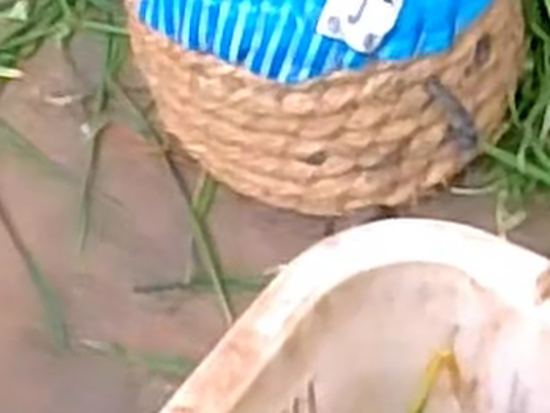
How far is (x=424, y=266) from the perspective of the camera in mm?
540

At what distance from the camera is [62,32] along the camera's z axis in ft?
3.742

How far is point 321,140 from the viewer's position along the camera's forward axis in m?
0.876

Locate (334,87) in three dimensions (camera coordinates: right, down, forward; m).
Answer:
(0.041, -0.082, 0.830)

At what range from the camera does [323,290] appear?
1.697 ft

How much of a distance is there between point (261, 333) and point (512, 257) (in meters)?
0.113

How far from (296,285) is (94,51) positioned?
65.1cm

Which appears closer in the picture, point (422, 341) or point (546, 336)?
point (546, 336)

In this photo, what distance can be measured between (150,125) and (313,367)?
538 mm

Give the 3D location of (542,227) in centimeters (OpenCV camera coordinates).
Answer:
(21.3, 1.6, 95.5)

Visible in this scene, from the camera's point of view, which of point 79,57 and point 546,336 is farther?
point 79,57

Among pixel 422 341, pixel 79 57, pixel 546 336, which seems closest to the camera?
pixel 546 336

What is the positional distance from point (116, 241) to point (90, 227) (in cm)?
2.9

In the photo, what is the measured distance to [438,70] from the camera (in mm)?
849

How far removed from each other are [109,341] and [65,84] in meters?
0.280

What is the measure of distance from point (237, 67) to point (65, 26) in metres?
0.369

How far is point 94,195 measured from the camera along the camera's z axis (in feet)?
3.330

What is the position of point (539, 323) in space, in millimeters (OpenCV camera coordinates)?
(112, 49, 511)

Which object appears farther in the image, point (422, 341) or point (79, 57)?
point (79, 57)

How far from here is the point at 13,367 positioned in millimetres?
922

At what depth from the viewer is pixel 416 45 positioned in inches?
32.11

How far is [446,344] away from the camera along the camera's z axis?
1.855ft

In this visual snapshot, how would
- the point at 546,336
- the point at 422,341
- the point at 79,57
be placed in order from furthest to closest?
1. the point at 79,57
2. the point at 422,341
3. the point at 546,336
